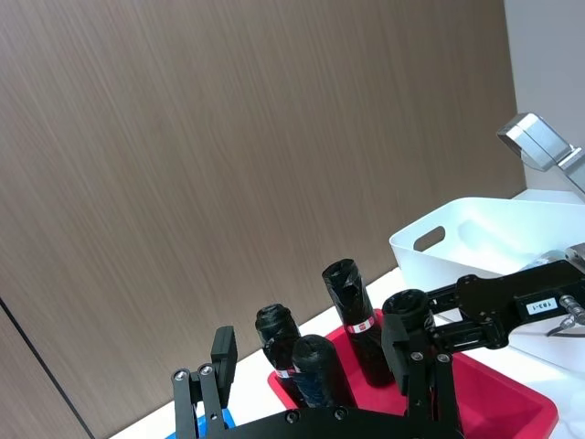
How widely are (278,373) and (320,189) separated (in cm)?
31.9

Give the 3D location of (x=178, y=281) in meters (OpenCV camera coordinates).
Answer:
(-0.171, 0.100, 0.534)

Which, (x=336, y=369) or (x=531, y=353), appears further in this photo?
(x=531, y=353)

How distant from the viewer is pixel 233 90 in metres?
0.53

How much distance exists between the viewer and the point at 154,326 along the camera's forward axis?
52.5 cm

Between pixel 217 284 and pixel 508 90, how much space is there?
0.73 metres

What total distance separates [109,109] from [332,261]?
0.42 m

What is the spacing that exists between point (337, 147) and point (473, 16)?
15.91 inches

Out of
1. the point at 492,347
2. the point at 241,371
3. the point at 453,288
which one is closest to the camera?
the point at 492,347

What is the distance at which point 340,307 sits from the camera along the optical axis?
16.70 inches

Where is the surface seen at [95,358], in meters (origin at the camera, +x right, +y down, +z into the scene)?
(-0.275, 0.201, 0.496)

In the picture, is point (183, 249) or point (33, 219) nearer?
point (33, 219)

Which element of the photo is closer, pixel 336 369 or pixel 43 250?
pixel 336 369

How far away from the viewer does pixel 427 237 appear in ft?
2.38

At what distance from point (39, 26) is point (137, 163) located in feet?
0.62

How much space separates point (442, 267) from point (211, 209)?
33.7 centimetres

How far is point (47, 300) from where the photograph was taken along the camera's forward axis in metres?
0.46

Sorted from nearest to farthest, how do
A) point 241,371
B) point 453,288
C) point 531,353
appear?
point 453,288 < point 531,353 < point 241,371

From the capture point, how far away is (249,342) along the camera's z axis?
1.959 ft

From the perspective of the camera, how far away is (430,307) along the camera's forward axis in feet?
1.06

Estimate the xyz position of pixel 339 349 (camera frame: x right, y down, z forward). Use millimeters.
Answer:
(63, 186, 492)

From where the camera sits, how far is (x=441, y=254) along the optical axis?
2.078ft

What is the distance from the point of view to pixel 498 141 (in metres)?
0.79
